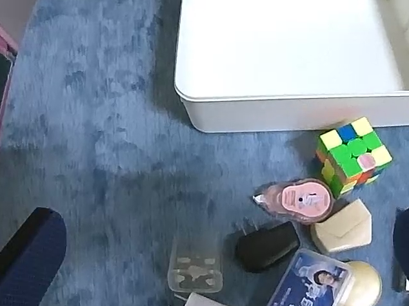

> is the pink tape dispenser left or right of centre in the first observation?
right
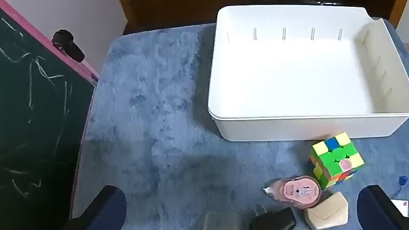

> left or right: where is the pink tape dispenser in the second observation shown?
right
